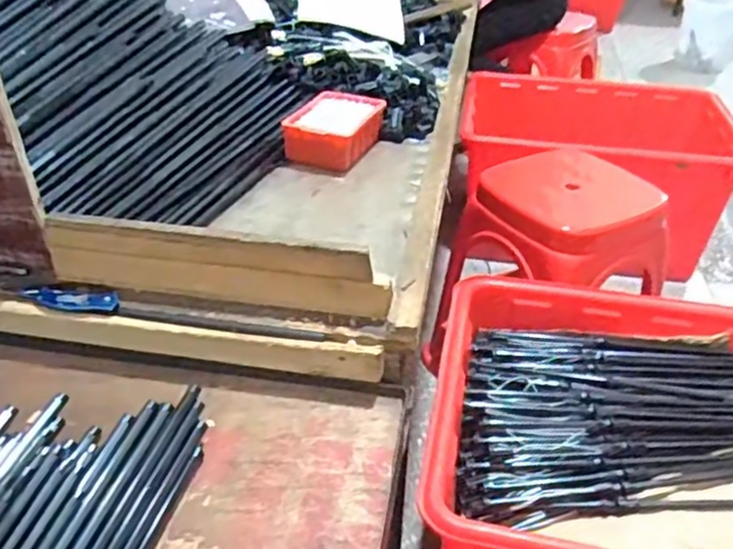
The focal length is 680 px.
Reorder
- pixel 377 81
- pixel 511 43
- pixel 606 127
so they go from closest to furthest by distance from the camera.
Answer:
pixel 377 81 < pixel 606 127 < pixel 511 43

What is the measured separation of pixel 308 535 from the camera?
1.635 feet

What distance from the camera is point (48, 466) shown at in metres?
0.491

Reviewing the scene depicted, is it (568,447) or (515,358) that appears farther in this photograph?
(515,358)

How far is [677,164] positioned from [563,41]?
2.726 ft

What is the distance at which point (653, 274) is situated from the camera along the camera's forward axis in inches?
50.43

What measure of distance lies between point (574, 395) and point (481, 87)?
1.244 metres

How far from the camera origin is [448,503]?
0.829 meters

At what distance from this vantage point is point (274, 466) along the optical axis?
546 mm

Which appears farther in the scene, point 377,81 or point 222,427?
point 377,81

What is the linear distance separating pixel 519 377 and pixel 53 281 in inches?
27.80

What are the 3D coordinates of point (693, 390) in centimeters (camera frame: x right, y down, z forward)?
(49.9, 17.6, 103.7)

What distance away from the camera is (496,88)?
2002 millimetres

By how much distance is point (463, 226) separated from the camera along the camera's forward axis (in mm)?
1347

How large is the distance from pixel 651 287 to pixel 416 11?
2.373ft

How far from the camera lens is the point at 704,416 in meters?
0.998

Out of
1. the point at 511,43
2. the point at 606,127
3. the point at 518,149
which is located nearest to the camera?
the point at 518,149

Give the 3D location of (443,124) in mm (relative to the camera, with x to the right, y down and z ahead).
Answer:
(111, -218, 983)

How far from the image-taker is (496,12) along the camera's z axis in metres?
2.055

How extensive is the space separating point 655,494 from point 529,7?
158.5 cm

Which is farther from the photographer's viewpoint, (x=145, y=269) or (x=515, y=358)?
(x=515, y=358)

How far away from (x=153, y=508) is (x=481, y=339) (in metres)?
0.774

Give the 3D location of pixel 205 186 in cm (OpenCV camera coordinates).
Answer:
(-19.1, -10.4, 80.6)
